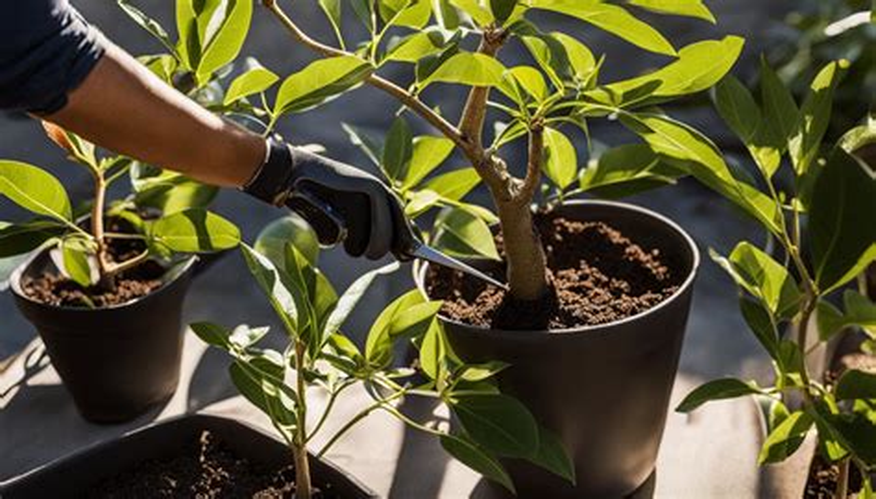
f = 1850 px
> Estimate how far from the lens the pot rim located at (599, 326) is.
About 170 cm from the camera.
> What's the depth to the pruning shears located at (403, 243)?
Its depth is about 174 cm.
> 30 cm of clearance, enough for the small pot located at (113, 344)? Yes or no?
Yes
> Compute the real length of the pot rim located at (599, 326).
I'd say 26 cm.
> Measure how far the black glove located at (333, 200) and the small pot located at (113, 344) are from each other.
It's about 38 cm.
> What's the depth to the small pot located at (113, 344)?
Around 197 cm.
